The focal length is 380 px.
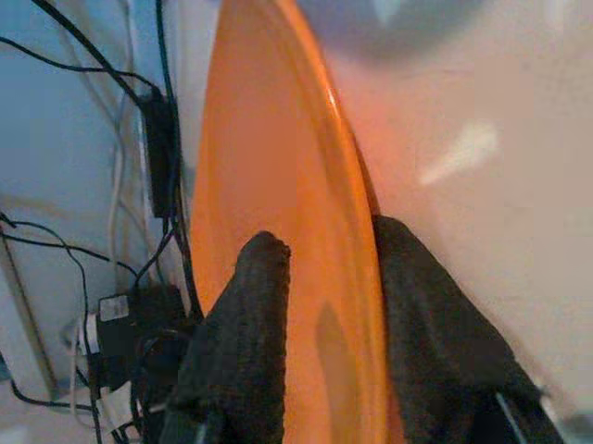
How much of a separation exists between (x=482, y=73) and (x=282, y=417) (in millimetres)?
77

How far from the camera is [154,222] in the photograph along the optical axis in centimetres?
50.1

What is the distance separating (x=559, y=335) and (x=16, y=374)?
0.697 meters

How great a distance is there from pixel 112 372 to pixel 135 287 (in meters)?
0.114

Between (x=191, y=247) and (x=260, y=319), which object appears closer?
(x=260, y=319)

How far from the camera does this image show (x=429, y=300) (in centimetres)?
7.1

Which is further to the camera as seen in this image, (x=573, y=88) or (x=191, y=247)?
(x=191, y=247)

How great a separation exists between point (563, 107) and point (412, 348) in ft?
0.160

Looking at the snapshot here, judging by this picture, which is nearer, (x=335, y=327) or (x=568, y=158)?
(x=568, y=158)

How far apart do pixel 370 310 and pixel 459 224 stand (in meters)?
0.027

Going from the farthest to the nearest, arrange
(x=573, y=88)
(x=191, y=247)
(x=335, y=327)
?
(x=191, y=247)
(x=335, y=327)
(x=573, y=88)

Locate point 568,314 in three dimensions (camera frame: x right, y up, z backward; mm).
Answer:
(49, -16, -67)

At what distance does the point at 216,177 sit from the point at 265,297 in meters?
0.191

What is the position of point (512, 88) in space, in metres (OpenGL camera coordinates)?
(0.040, 0.026, -0.069)

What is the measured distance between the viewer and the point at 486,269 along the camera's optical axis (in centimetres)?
7.8

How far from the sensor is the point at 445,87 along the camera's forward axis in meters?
0.080

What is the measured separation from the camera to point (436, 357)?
6.3 cm

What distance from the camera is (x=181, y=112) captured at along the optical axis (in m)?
0.375

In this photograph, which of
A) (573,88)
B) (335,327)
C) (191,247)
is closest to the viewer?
(573,88)

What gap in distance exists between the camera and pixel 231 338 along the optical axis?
65mm

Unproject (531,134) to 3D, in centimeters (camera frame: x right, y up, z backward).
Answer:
(4.3, 1.7, -6.7)

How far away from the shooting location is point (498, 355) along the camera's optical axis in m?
0.061

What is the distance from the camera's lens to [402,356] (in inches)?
2.71
